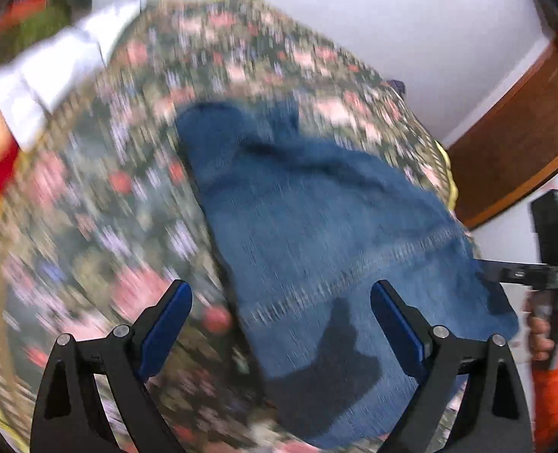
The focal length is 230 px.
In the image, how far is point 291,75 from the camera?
0.401 m

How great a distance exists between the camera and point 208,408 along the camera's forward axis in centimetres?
16.1

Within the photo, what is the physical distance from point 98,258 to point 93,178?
81mm

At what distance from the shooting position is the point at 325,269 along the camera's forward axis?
164 mm

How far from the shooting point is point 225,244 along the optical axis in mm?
187

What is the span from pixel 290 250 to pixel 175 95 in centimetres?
28.7

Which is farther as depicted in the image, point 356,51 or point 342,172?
point 356,51

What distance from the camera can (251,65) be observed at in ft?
1.195

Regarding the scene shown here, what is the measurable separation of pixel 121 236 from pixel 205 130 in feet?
0.428

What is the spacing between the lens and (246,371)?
0.628ft

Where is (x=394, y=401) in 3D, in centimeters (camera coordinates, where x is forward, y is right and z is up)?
(11.4, 8.0, -12.3)

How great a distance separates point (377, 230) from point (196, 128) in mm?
184

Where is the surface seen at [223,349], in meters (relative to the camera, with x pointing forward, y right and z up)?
(0.197, -0.053, -0.118)

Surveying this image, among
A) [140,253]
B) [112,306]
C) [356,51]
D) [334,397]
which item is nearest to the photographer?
[334,397]

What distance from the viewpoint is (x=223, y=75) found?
331 mm

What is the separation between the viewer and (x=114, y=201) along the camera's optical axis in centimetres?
19.2

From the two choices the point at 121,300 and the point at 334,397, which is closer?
the point at 334,397

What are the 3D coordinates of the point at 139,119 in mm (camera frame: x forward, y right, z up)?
(217, -163, 123)

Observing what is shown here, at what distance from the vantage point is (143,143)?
0.699 feet

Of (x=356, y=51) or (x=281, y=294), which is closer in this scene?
(x=281, y=294)

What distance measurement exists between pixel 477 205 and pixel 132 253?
217.0cm

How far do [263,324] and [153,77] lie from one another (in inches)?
14.39

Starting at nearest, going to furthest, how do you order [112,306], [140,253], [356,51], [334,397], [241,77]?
1. [334,397]
2. [112,306]
3. [140,253]
4. [241,77]
5. [356,51]
